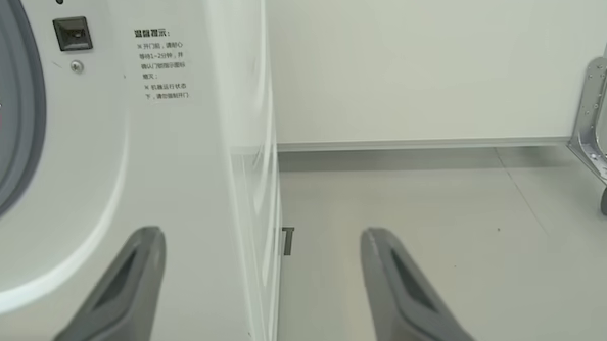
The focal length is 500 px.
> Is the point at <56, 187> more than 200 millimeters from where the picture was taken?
yes
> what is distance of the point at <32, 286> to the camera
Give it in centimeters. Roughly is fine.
approximately 39 centimeters
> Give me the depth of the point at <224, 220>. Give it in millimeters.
approximately 355 millimeters
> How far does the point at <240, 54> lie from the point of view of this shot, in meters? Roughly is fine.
approximately 0.39 meters
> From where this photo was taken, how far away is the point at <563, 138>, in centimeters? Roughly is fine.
approximately 99 centimeters
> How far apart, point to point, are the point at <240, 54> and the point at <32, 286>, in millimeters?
approximately 257 millimeters
